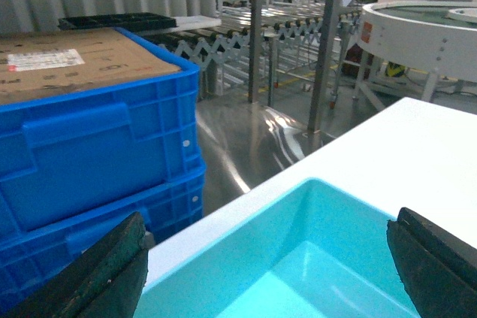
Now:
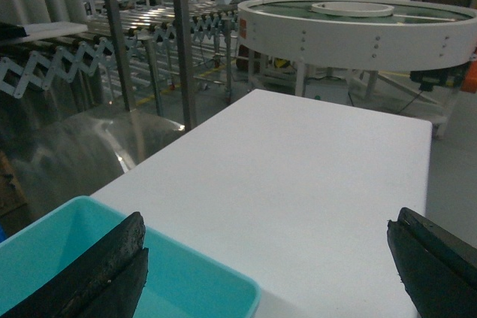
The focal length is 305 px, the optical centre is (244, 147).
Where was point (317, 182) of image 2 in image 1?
out of view
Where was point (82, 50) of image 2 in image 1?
[217, 43]
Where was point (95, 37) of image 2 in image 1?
[229, 31]
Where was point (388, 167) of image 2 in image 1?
out of view
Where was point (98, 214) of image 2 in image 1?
[332, 199]
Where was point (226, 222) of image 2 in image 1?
hidden
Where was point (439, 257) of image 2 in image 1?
on the gripper
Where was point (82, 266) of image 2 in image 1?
on the gripper
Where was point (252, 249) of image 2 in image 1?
hidden
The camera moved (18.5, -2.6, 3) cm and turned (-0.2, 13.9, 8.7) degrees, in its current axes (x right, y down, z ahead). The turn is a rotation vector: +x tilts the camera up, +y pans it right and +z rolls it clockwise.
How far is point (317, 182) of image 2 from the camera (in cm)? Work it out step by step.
Same point in image 1: out of view, so can't triangulate
Depth ≈ 54.1 cm
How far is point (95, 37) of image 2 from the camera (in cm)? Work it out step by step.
Same point in image 1: (229, 31)
Lens distortion: small
Without the rotation = (229, 31) rotated by (0.2, -13.9, -8.7) degrees = (134, 34)
Parallax in x = 134 - 95 = 39 px
Pixels from centre = 134 - 244 = -110 px
Depth = (focal length * move right - pixels from centre * move ahead) / parallax = (305 * 18.5 - (-110) * 3) / 39 = (5642.5 - (-330)) / 39 = 5972.5 / 39 = 153.1 cm
